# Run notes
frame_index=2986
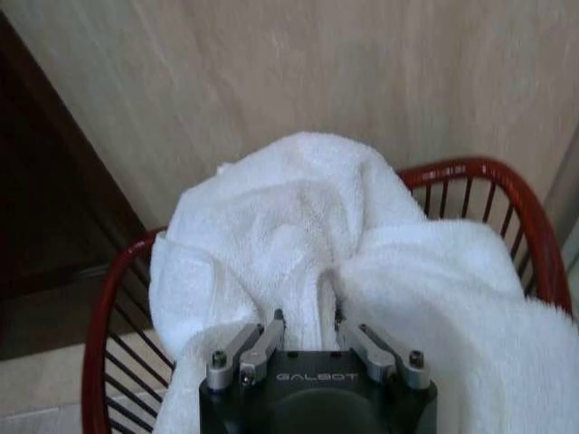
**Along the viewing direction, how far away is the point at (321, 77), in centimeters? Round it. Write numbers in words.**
twenty-seven centimetres

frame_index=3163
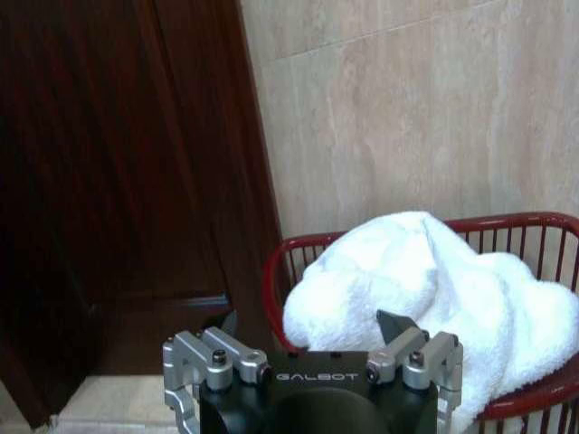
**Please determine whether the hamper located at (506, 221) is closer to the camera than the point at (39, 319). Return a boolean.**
true

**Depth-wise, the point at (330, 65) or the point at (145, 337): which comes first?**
the point at (330, 65)

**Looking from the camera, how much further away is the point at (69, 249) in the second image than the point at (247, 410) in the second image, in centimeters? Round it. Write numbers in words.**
sixty-four centimetres

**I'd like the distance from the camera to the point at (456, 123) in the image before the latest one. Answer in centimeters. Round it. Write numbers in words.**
thirty centimetres

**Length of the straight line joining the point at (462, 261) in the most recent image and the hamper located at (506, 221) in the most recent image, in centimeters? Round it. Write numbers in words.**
eleven centimetres

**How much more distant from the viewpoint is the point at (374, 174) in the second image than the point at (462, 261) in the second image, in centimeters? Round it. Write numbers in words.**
eleven centimetres

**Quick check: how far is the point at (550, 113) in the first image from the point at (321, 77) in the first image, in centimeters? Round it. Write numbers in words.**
twenty-four centimetres

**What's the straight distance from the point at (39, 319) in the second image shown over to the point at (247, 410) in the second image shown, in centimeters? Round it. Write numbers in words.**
ninety-eight centimetres

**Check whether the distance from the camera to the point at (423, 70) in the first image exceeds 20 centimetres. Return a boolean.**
true

